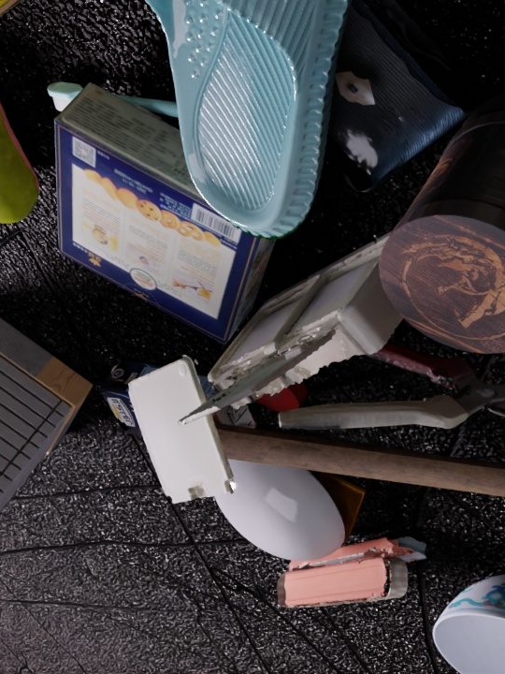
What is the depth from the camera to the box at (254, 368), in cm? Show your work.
Opposite edges: (150, 460), (397, 312)
Physical size across the line of sight ≈ 17.0 cm
Size in the image = sqrt((397 - 150)^2 + (460 - 312)^2) = 288 px
Focal length ≈ 860 px
Depth = focal length * physical size / size in the image = 860 * 17.0 / 288 = 50.8 cm
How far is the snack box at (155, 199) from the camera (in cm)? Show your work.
Opposite edges: (54, 135), (270, 255)
Physical size across the line of sight ≈ 16.4 cm
Size in the image = sqrt((270 - 54)^2 + (255 - 135)^2) = 247 px
Depth = focal length * physical size / size in the image = 860 * 16.4 / 247 = 57.1 cm
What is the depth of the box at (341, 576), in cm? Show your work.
Opposite edges: (283, 573), (423, 559)
Physical size across the line of sight ≈ 13.3 cm
Size in the image = sqrt((423 - 283)^2 + (573 - 559)^2) = 141 px
Depth = focal length * physical size / size in the image = 860 * 13.3 / 141 = 81.1 cm
